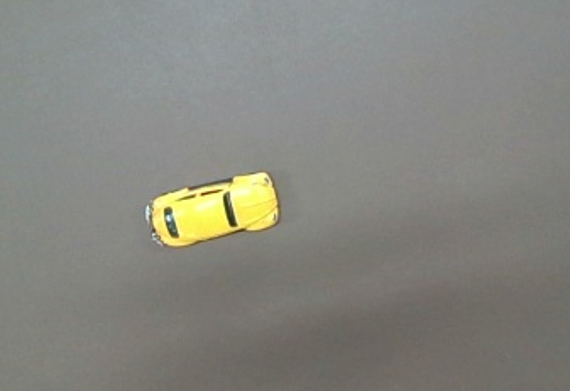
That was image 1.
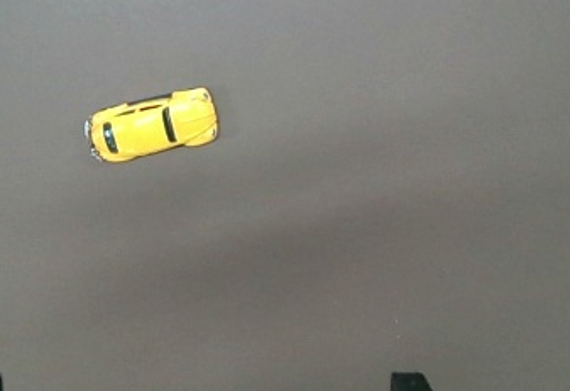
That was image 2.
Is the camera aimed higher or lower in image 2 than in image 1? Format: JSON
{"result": "lower"}
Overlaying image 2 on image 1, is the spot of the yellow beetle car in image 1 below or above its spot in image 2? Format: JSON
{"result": "below"}
